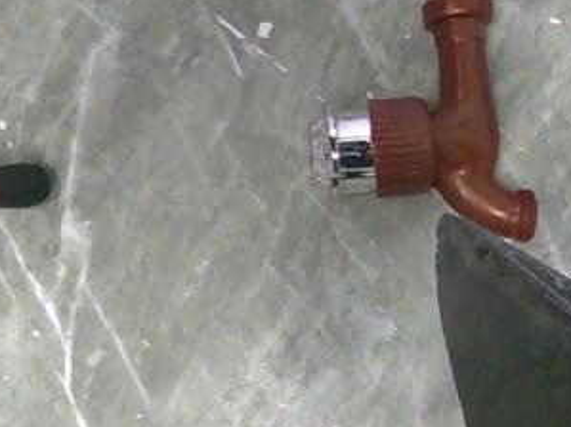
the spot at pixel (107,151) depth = 14 inches.
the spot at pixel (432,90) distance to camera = 13 inches.
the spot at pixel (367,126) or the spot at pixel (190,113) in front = The spot at pixel (367,126).
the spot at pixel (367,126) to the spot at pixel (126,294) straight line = 5 inches.
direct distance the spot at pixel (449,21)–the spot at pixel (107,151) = 6 inches.
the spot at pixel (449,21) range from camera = 13 inches.
